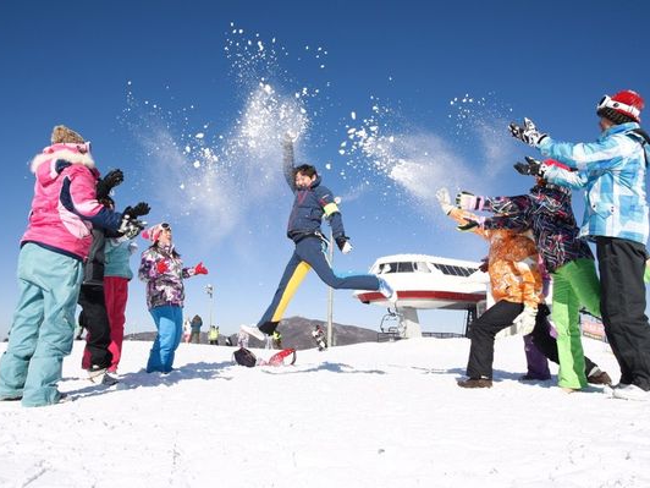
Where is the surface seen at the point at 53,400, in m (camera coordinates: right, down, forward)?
(-1.91, 1.10, 3.19)

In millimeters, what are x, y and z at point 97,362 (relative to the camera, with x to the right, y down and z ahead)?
(-2264, 1177, 4519)

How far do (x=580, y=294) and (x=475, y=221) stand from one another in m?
1.37

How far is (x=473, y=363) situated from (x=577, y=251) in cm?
136

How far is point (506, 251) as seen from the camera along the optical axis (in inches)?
184

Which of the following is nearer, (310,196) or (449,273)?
(310,196)

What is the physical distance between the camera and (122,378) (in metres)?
5.07

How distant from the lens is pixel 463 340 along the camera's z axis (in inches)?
654

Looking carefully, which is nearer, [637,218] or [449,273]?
[637,218]

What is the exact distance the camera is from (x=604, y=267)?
3.55 meters

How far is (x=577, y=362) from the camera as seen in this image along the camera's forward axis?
4.16m

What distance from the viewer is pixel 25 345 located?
3378 millimetres

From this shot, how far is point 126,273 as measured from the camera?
18.0ft

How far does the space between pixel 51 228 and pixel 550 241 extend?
4.11 m

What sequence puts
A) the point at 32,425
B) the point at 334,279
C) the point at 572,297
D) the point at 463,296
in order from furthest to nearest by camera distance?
1. the point at 463,296
2. the point at 334,279
3. the point at 572,297
4. the point at 32,425

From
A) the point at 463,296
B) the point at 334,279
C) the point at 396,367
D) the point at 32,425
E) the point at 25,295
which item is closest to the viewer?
the point at 32,425

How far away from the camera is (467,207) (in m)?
4.76

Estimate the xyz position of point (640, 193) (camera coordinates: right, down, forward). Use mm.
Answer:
(2405, -382, 3582)

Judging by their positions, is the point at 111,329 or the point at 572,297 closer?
the point at 572,297

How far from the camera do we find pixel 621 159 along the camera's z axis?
357 centimetres

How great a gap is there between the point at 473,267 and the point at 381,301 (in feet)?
30.8

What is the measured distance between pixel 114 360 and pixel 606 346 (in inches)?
531

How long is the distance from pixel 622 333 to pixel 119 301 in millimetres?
5009
